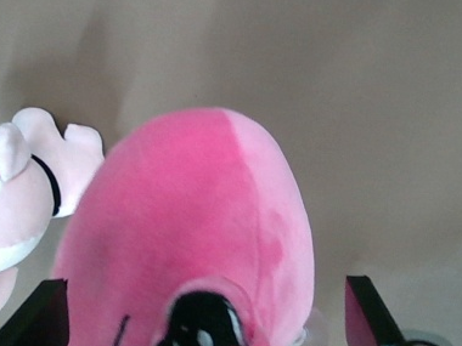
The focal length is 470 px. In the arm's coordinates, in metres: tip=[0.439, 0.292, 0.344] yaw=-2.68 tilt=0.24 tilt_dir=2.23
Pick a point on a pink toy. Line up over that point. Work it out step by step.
Pink toy: pixel (184, 257)
Going straight down, the gripper lands at: (206, 228)
Offset right in the picture ≈ -0.010 m
Offset up in the picture ≈ -0.006 m
Picture right, in the arm's axes = (cos(yaw), sin(yaw)) = (cos(-2.68), sin(-2.68)) = (-0.895, -0.445)
Picture up, in the arm's axes = (-sin(yaw), cos(yaw)) = (0.445, -0.895)
Move = offset right × picture right + offset up × picture up = -0.010 × (-0.895, -0.445) + (-0.006) × (0.445, -0.895) = (0.006, 0.010) m
Goal = tip + move = (0.439, 0.292) + (0.006, 0.010) = (0.445, 0.302) m
Distance to move = √(0.006² + 0.010²) = 0.012 m
Already lined up (within 0.02 m)? 0.012 < 0.02, so yes
